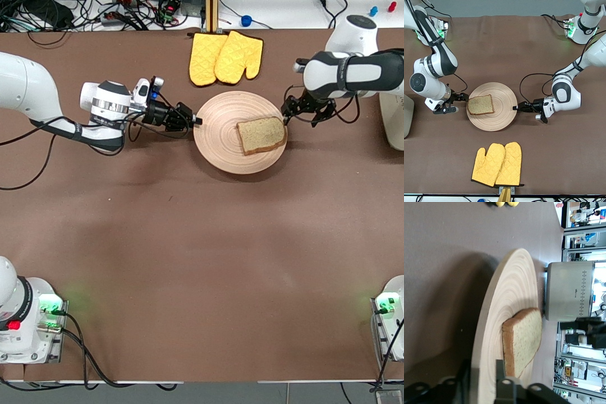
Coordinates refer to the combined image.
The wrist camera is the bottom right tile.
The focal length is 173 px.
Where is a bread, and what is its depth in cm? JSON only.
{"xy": [521, 340], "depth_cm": 29.5}
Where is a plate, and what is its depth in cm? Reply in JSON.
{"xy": [501, 304], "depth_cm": 24.0}
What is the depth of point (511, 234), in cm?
33.8
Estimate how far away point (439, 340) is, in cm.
17.5
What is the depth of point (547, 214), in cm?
68.0
